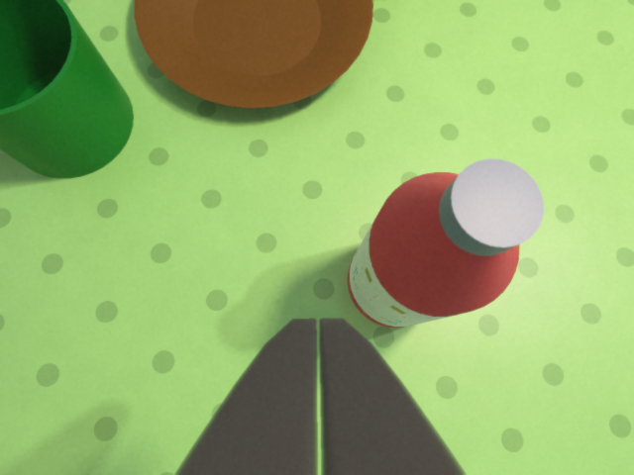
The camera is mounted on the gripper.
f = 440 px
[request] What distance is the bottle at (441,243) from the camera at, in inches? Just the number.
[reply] 6.2
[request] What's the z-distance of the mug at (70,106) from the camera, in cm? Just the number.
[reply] 25.1
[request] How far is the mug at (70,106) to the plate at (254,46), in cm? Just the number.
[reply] 14.5
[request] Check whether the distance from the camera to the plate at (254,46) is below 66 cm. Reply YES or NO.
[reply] YES
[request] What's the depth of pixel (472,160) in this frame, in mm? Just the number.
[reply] 323
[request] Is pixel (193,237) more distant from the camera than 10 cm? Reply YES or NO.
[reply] YES
